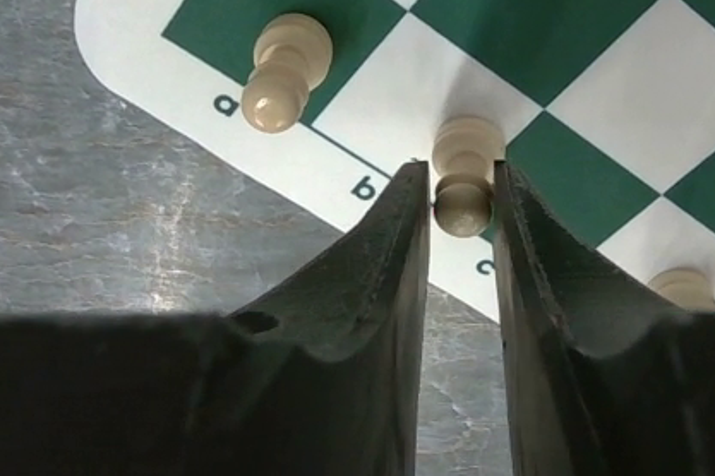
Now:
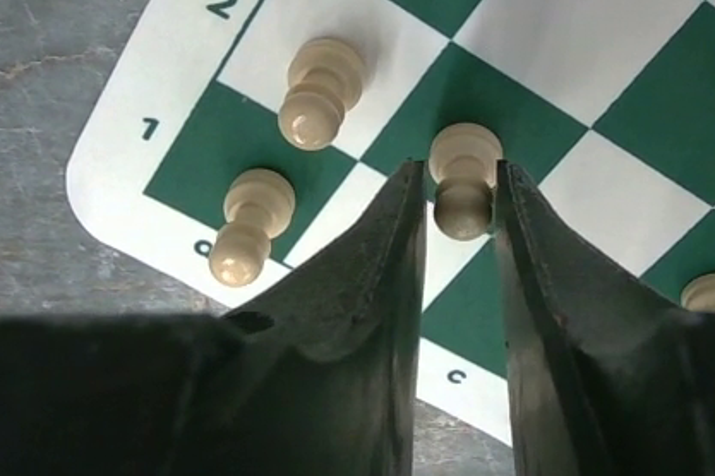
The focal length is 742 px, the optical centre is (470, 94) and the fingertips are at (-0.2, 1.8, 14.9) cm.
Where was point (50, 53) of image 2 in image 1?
out of view
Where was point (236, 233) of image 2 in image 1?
[272, 73]
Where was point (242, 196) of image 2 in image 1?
[278, 38]
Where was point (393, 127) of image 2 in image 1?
out of view
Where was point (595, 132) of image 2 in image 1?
out of view
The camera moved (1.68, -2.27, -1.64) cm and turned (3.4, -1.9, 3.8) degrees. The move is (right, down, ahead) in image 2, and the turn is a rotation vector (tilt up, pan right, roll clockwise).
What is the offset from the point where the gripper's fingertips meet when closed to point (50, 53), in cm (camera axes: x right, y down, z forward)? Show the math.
Match in image 1: out of view, so can't triangulate
Depth by eye ≈ 16.0 cm
Right of the camera = (x − centre x) × depth ÷ focal length = (50 − 470) × 16.0 ÷ 742 = -9.1 cm
Down from the camera = (y − centre y) × depth ÷ focal length = (53 − 94) × 16.0 ÷ 742 = -0.9 cm
Offset = (right, down, depth) − fingertips = (-9.1, -0.9, 16.0) − (-0.2, 1.8, 14.9) = (-8.9, -2.7, 1.1) cm
Between the fingers? no
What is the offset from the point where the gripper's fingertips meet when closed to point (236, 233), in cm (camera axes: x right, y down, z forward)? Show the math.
Match in image 1: (272, 73)
Lens distortion: small
With the camera's turn undone = (272, 73) rotated by (-3.4, 1.9, -3.8) degrees = (299, 129)
Disparity in y = 129 − 233 = -104 px
Pixels from centre = 129 − 94 = 35 px
Depth = (focal length × move down − pixels from centre × move ahead) ÷ disparity = (742 × (-2.27) − 35 × (-1.64)) ÷ (-104) = (-1684.34 − (-57.4)) ÷ (-104) = -1626.94 ÷ (-104) = 15.6 cm
Right of the camera = (x − centre x) × depth ÷ focal length = (236 − 470) × 15.6 ÷ 742 = -4.9 cm
Down from the camera = (y − centre y) × depth ÷ focal length = (233 − 94) × 15.6 ÷ 742 = 2.9 cm
Offset = (right, down, depth) − fingertips = (-4.9, 2.9, 15.6) − (-0.2, 1.8, 14.9) = (-4.7, 1.1, 0.7) cm
Between the fingers? maybe
